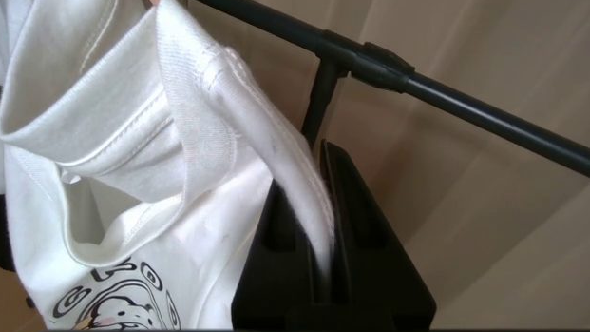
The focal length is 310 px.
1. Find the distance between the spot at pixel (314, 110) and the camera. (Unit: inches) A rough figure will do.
about 12 in
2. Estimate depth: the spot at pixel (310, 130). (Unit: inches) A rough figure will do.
about 13 in
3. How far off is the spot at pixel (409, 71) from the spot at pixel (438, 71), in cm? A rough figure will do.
about 26 cm
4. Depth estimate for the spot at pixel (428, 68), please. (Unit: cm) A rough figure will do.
about 47 cm
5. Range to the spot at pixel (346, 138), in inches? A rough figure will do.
about 25 in
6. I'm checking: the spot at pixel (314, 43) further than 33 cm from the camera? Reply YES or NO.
NO
